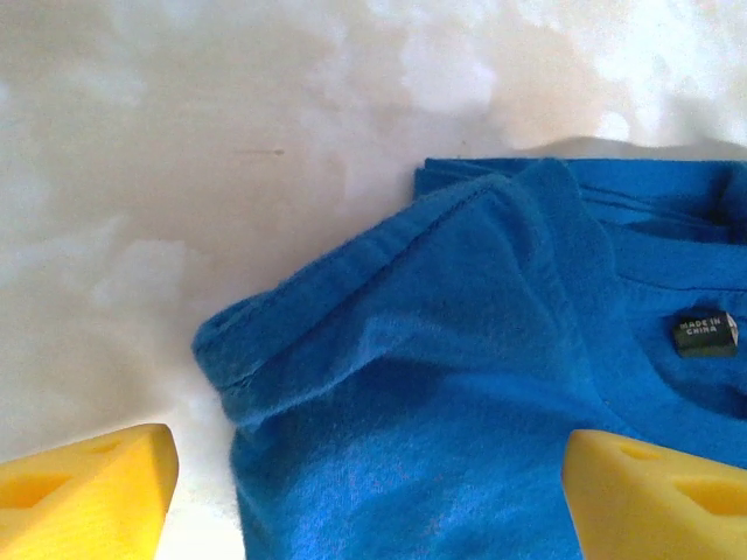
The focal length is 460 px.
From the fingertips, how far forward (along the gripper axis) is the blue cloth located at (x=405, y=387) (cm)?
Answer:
~1.0 centimetres
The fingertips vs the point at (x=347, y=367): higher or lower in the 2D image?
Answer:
lower
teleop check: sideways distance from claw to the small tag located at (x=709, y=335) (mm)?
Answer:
right by 103 millimetres
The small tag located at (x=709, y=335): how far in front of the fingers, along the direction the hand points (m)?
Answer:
~0.049 metres
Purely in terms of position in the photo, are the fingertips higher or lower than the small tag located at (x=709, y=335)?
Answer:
lower
